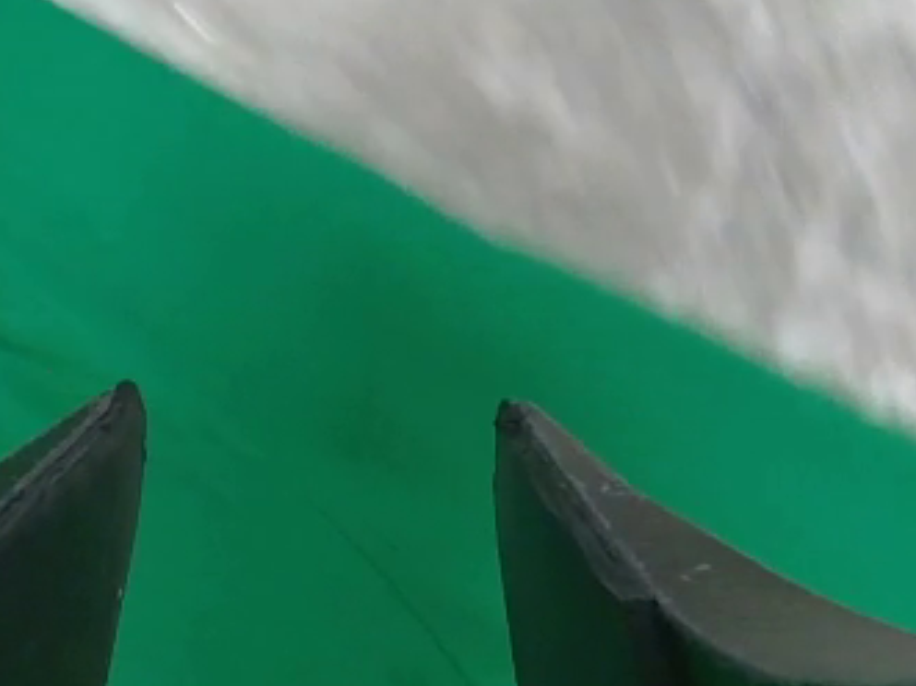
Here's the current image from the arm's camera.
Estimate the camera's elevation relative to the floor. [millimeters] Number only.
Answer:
258
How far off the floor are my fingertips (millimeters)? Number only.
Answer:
113
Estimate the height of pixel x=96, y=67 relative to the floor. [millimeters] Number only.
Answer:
0
